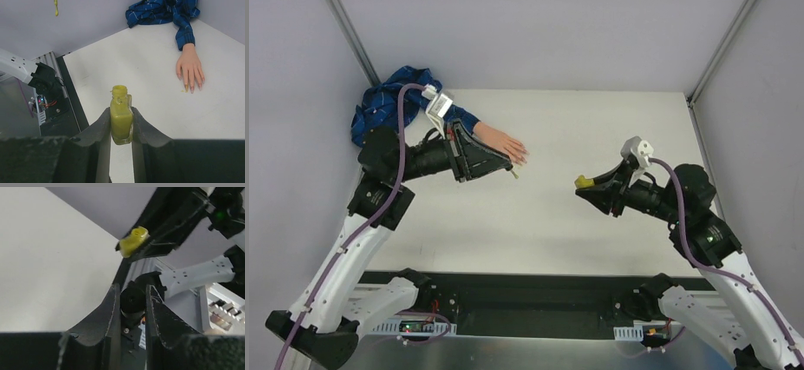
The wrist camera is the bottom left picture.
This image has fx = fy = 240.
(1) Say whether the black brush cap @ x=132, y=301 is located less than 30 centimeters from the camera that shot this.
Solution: Yes.
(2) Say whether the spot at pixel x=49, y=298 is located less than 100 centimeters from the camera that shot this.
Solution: Yes.
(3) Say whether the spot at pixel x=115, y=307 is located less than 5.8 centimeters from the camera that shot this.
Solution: No.
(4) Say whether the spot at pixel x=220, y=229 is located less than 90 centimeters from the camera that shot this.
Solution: Yes.
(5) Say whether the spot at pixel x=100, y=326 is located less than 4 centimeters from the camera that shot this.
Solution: No.
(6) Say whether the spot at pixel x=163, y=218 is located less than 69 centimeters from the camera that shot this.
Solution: Yes.
